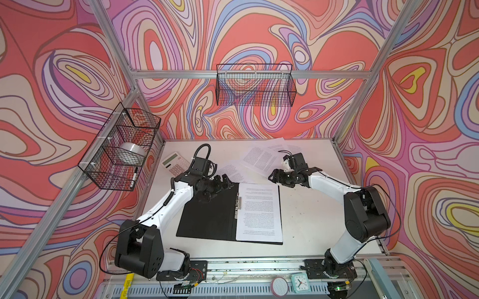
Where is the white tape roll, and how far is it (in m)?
(137, 148), 0.751 m
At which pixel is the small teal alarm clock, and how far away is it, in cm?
(301, 283), 70.4 cm
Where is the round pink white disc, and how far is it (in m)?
(279, 286), 0.680 m
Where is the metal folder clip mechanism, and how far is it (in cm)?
(238, 204), 92.1 cm
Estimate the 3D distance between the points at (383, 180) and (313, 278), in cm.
55.0
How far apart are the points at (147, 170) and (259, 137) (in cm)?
74.6
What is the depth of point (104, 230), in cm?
74.7
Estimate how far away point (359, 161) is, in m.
1.042
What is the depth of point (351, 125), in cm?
112.7
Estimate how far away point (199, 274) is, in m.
0.730
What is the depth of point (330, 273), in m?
0.679
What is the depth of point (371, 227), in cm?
47.6
